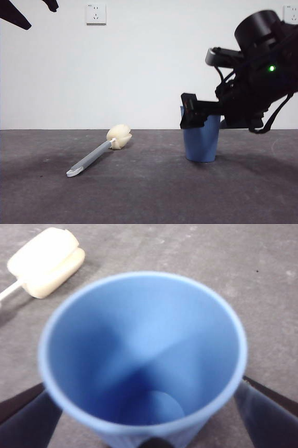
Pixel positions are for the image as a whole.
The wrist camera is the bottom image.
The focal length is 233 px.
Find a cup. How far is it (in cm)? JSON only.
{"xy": [143, 364], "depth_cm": 16.0}
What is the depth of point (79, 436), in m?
0.175
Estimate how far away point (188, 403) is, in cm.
15.8
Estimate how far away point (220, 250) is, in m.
0.336
